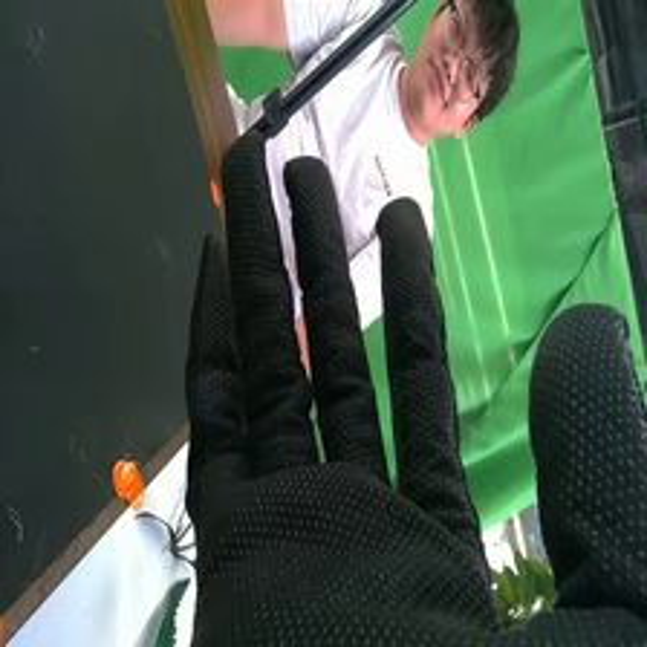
Could you tell me how far apart the thin dark stem at (177, 538) and the green leaf at (171, 613) really are? -> 2.7cm
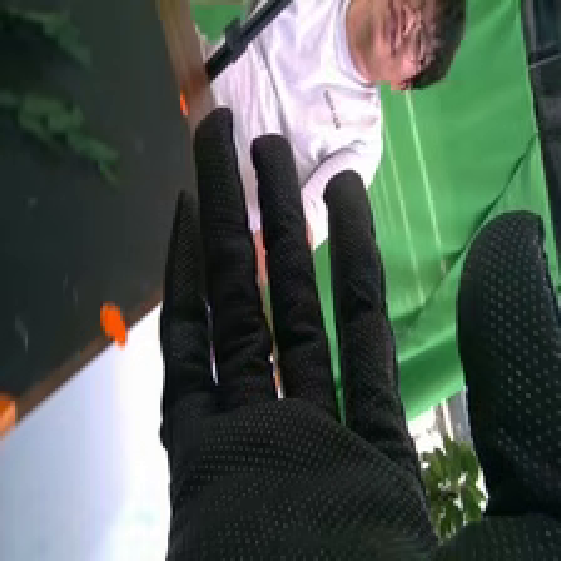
Could you tell me how far apart the spot at pixel (53, 291) and the mat at (76, 239) really are? -> 3.0cm
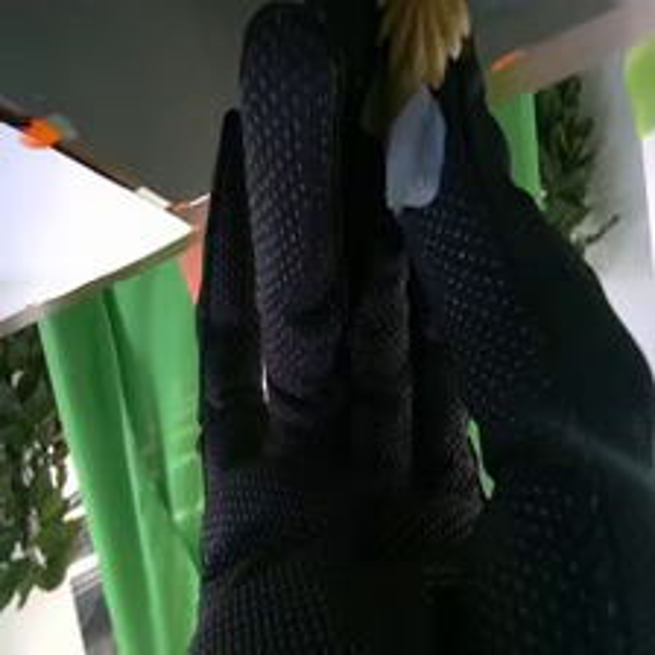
Could you tell me how far apart the spot at pixel (112, 343) and the spot at pixel (159, 609) really are? -> 67.2cm
